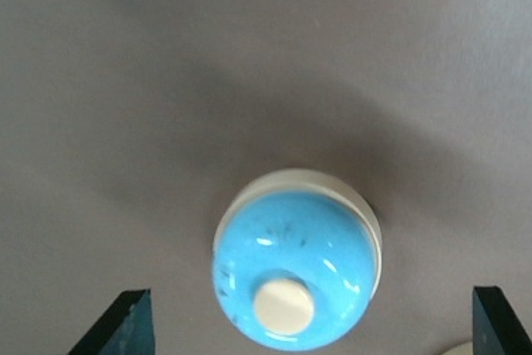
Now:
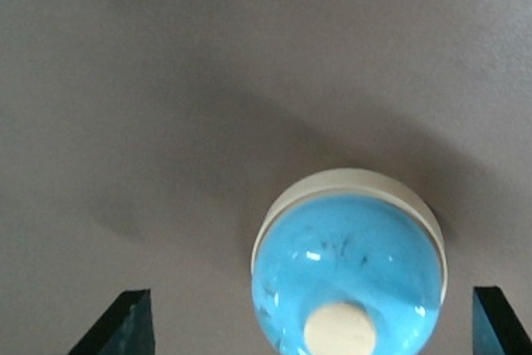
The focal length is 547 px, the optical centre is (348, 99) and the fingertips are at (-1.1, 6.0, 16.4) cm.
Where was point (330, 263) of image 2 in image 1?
[275, 247]
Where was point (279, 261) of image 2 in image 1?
[234, 247]
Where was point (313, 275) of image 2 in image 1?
[261, 257]
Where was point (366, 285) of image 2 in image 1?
[306, 264]
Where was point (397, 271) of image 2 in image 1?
[334, 253]
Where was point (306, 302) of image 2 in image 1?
[255, 280]
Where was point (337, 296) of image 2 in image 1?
[280, 274]
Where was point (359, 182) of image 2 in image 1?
[304, 180]
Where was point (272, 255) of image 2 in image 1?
[228, 243]
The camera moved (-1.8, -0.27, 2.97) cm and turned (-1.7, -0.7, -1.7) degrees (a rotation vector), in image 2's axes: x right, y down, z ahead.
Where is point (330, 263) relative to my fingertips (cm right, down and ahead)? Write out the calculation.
Match in image 1: (275, 247)
Lens distortion: small
Without the rotation = (275, 247) rotated by (1.7, 0.7, 1.7) degrees = (278, 227)
Shift in x = 278 − 330 = -52 px
Pixels from centre = 278 − 348 = -70 px
Depth = (focal length × move right − pixels from centre × move ahead) / shift = (547 × (-1.8) − (-70) × 2.97) / (-52) = (-984.6 − (-207.9)) / (-52) = -776.7 / (-52) = 14.9 cm
Right of the camera = (x − centre x) × depth / focal length = (330 − 348) × 14.9 / 547 = -0.5 cm
Down from the camera = (y − centre y) × depth / focal length = (263 − 99) × 14.9 / 547 = 4.5 cm
Offset = (right, down, depth) − fingertips = (-0.5, 4.5, 14.9) − (-1.1, 6.0, 16.4) = (0.6, -1.5, -1.5) cm
Between the fingers? maybe
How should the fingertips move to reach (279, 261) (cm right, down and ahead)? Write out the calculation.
Match in image 1: (234, 247)
Lens distortion: small
Without the rotation = (234, 247) rotated by (1.7, 0.7, 1.7) degrees = (238, 226)
Shift in x = 238 − 279 = -41 px
Pixels from centre = 238 − 348 = -110 px
Depth = (focal length × move right − pixels from centre × move ahead) / shift = (547 × (-1.8) − (-110) × 2.97) / (-41) = (-984.6 − (-326.7)) / (-41) = -657.9 / (-41) = 16.0 cm
Right of the camera = (x − centre x) × depth / focal length = (279 − 348) × 16.0 / 547 = -2.0 cm
Down from the camera = (y − centre y) × depth / focal length = (261 − 99) × 16.0 / 547 = 4.7 cm
Offset = (right, down, depth) − fingertips = (-2.0, 4.7, 16.0) − (-1.1, 6.0, 16.4) = (-0.9, -1.3, -0.4) cm
Between the fingers? maybe
